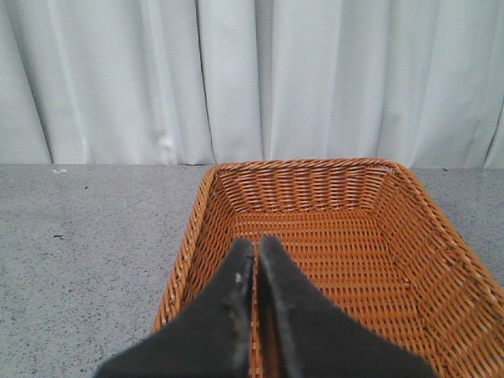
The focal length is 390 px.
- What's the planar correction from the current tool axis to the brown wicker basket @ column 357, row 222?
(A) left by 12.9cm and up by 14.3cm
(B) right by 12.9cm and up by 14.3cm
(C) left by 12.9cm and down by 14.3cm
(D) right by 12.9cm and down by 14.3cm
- (D) right by 12.9cm and down by 14.3cm
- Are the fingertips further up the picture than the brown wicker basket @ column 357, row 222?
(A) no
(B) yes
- (A) no
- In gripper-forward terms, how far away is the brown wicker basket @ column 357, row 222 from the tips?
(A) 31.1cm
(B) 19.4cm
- (A) 31.1cm
